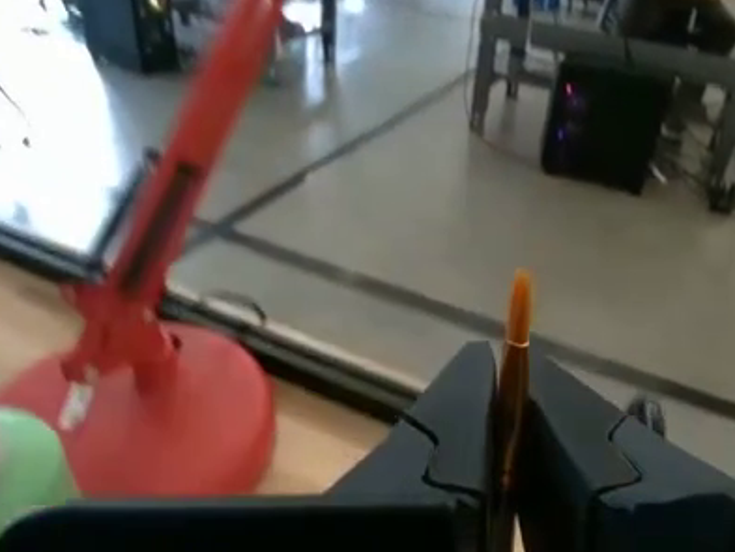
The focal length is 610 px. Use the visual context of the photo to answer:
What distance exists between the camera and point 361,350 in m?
1.648

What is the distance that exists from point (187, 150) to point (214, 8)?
3401mm

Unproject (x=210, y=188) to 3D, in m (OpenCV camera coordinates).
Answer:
(-0.572, -0.328, 2.351)

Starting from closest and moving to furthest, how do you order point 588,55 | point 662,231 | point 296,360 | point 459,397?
point 459,397 < point 296,360 < point 662,231 < point 588,55

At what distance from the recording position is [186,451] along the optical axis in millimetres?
313

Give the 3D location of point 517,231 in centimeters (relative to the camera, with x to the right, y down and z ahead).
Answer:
(54.7, -16.4, 216.4)

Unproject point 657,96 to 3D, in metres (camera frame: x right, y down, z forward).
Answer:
(1.113, -0.692, 2.195)

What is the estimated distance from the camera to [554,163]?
2526 millimetres

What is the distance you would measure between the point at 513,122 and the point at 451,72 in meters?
0.795

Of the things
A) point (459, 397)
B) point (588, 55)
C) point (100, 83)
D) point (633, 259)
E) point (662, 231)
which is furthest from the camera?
point (100, 83)

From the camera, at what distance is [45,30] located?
383.2 centimetres

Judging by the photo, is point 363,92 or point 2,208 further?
point 363,92

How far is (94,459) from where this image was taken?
0.309 metres

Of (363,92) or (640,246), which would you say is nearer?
(640,246)

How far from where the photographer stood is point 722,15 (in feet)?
7.389

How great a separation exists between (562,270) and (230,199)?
47.62 inches

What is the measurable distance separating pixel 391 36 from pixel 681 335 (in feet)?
10.149

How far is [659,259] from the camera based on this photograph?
203.4cm

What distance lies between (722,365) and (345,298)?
43.60 inches

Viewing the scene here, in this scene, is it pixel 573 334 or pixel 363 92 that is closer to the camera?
pixel 573 334

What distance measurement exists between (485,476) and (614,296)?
6.429 ft

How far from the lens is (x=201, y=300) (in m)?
0.425

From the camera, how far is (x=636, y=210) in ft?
7.603
